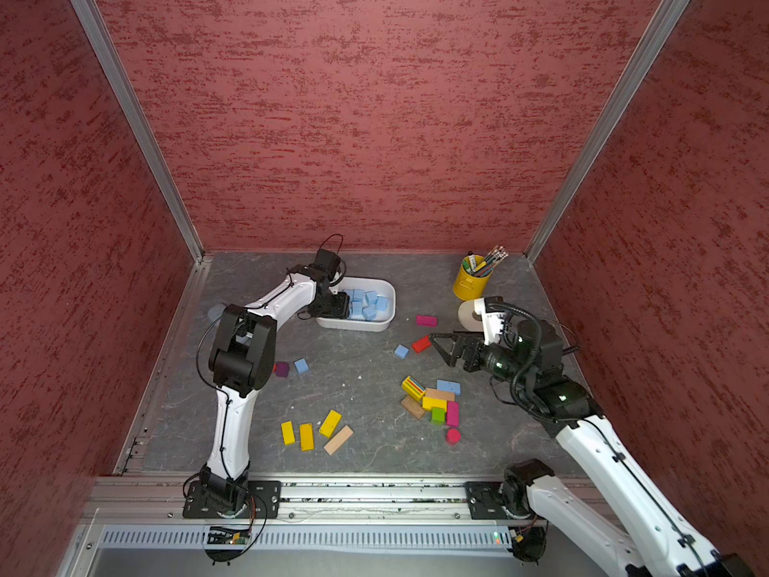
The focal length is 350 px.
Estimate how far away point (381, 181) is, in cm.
102.8
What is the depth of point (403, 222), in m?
1.145
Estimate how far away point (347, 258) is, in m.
1.218
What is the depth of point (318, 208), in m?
1.103
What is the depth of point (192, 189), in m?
1.068
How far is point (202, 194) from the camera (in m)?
1.085
